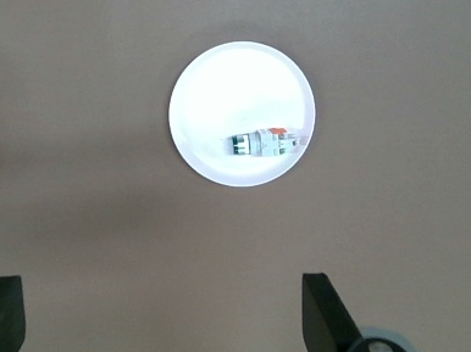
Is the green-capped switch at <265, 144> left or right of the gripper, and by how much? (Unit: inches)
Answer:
4.0 inches to the right
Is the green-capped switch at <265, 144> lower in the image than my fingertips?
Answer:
no
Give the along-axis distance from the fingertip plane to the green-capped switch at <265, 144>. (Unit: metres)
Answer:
0.415 metres
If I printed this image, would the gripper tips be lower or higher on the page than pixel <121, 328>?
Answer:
higher
